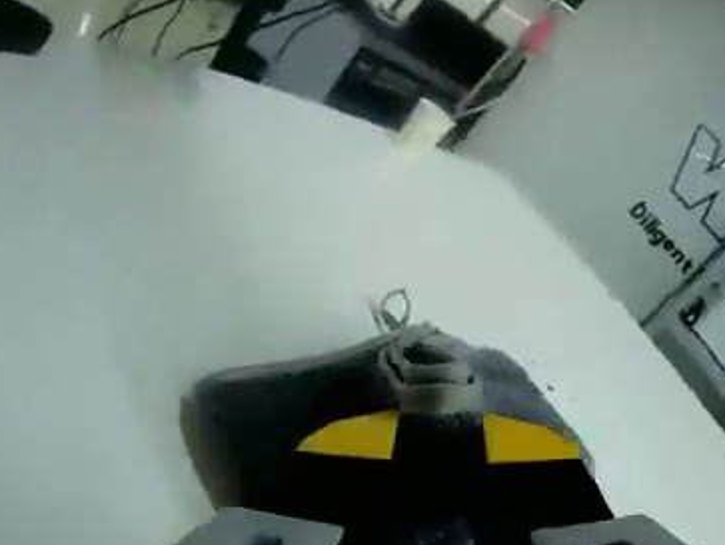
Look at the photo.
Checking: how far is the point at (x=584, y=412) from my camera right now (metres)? 0.406 metres
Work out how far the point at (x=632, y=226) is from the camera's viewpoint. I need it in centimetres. 212.9 centimetres
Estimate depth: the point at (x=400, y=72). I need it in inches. 83.9 inches
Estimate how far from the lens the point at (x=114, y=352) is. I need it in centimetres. 18.5 centimetres
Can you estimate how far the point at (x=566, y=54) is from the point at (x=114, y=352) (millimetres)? 2940 millimetres
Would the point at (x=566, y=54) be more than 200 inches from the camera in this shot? no
